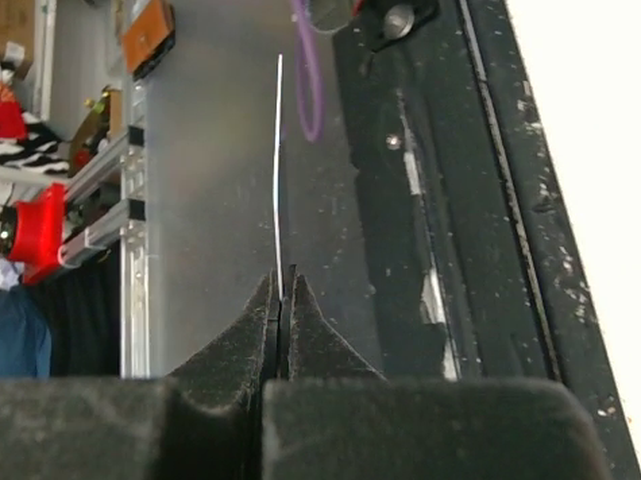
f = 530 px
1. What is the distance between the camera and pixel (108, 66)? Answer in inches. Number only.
93.8
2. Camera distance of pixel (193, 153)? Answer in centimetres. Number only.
66.2
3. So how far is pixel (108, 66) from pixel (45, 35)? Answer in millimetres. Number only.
342
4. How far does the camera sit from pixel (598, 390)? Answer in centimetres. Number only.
30.2
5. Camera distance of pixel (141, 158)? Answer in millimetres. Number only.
766
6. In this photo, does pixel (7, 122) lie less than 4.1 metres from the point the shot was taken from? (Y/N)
Y
